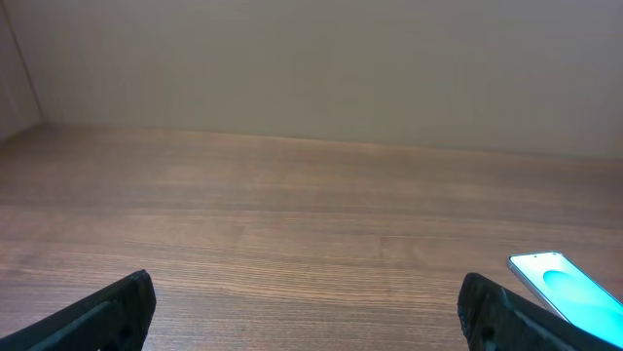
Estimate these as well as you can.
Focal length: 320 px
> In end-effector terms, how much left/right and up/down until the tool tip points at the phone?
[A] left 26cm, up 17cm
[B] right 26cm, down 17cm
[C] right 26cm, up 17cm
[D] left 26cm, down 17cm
B
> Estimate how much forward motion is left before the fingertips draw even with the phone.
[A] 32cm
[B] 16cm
B
